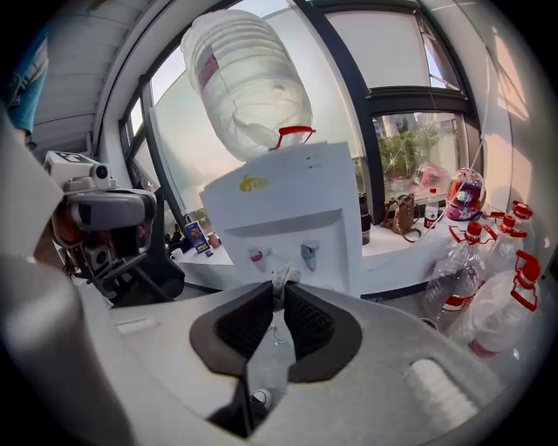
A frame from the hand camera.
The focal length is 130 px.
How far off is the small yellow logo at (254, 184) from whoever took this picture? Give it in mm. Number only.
206

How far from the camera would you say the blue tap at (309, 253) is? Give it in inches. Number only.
8.6

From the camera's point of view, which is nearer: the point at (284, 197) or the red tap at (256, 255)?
point at (284, 197)

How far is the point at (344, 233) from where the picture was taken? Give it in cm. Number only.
20.6

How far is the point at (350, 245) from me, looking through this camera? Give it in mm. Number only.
210

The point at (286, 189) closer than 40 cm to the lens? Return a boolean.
true

